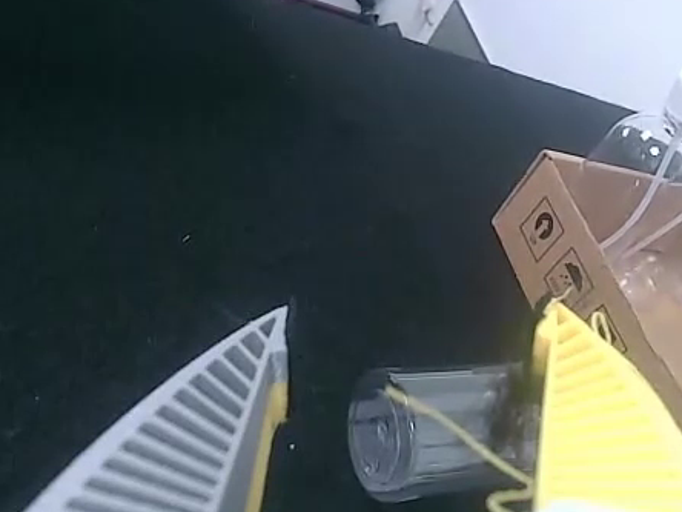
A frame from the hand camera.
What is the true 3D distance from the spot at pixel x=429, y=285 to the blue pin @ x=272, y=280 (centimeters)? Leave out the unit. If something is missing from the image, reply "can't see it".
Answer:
can't see it
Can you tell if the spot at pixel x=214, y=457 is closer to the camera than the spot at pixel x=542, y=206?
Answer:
Yes.
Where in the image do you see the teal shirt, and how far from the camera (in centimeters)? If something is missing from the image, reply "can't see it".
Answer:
can't see it
